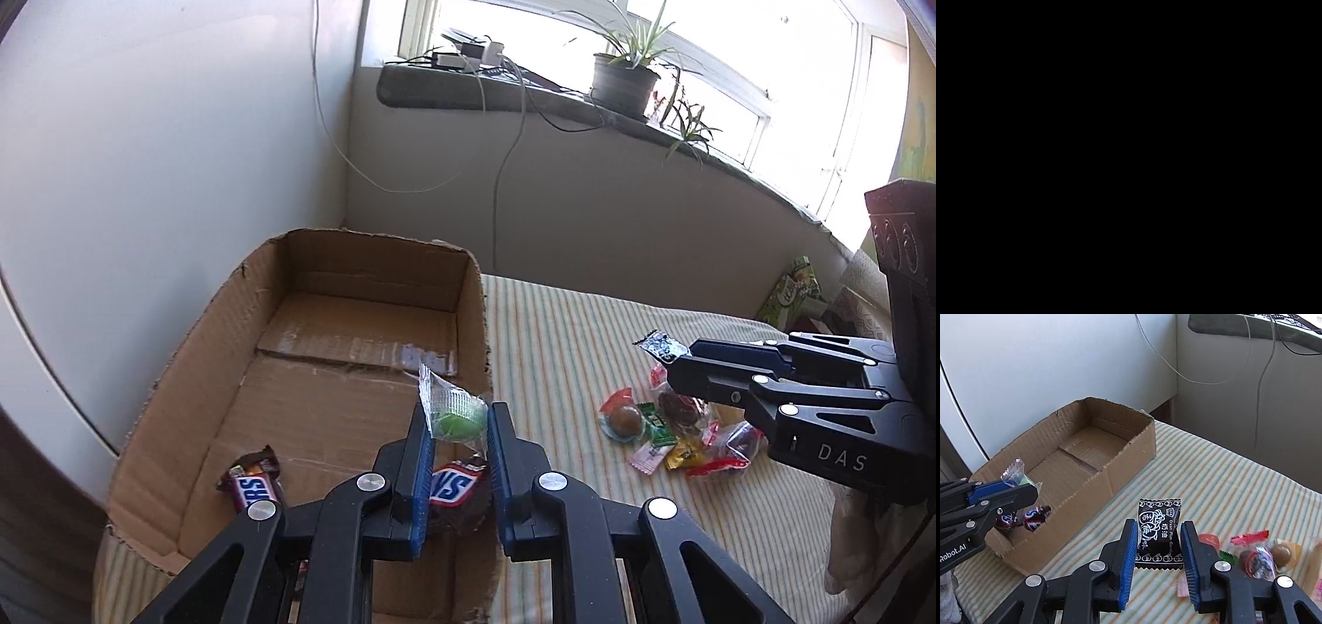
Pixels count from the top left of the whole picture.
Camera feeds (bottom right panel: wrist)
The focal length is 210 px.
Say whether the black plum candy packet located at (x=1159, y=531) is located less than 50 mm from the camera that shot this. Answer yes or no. no
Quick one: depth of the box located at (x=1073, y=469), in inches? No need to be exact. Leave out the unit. 12
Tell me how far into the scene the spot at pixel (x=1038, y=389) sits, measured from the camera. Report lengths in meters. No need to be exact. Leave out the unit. 0.35
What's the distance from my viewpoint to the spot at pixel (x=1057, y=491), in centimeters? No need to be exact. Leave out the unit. 29
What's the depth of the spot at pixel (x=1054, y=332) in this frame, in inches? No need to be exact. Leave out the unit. 12
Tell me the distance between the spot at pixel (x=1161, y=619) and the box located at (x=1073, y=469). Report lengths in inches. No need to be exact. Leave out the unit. 9
